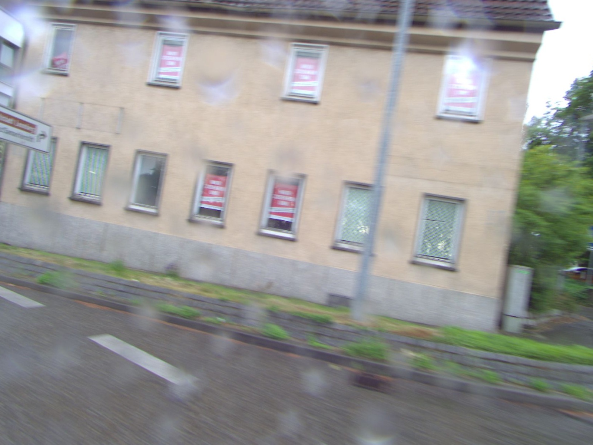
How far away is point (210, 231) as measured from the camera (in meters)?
9.06

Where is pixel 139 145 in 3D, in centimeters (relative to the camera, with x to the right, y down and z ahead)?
(-405, -192, 955)

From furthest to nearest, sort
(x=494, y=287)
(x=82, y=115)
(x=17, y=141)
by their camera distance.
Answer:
(x=82, y=115) → (x=17, y=141) → (x=494, y=287)

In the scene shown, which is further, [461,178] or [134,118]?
[134,118]

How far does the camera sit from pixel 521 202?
29.6 ft

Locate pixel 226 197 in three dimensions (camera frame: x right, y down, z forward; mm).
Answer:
(-1722, -584, 9036)

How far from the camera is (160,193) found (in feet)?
30.8

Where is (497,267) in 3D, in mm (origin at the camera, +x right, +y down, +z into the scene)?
(4277, 922, 7705)

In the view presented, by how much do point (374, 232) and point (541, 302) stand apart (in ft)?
23.1

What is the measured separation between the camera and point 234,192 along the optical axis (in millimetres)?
8961

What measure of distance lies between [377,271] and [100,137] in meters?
7.89

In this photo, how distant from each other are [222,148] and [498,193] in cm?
636

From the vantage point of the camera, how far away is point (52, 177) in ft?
32.4

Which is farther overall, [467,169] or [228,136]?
[228,136]

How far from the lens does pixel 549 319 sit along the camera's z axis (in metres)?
9.81

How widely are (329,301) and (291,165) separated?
3173 mm

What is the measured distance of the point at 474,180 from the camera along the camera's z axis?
790 centimetres

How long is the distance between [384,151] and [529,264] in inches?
241

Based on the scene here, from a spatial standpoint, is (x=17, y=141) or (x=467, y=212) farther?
(x=17, y=141)

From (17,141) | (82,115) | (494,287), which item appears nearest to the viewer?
(494,287)

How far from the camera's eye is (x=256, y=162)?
890 cm

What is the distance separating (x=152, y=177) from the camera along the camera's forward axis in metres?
10.5

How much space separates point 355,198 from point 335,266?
5.16 ft
